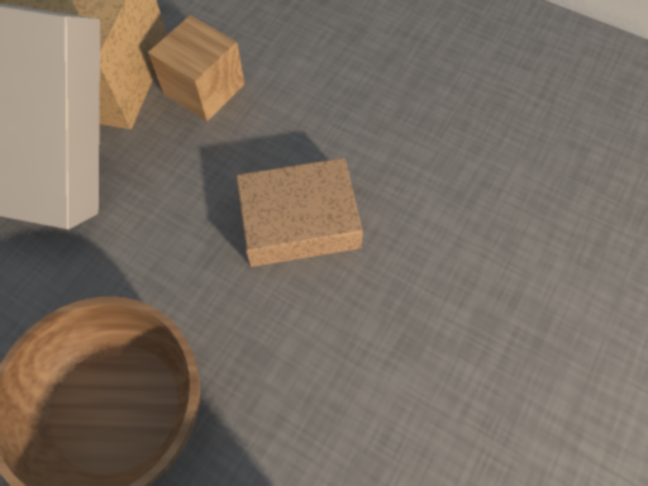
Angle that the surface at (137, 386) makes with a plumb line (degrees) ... 90°
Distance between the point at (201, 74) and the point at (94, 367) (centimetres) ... 16.8 centimeters
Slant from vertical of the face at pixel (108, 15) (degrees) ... 90°
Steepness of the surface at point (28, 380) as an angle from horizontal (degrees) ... 67°
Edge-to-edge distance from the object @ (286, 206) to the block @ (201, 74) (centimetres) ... 5.7 centimeters
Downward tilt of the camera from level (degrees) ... 64°
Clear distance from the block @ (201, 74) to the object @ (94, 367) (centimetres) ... 13.1 centimeters
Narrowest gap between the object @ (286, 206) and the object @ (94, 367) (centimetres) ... 5.3 centimeters
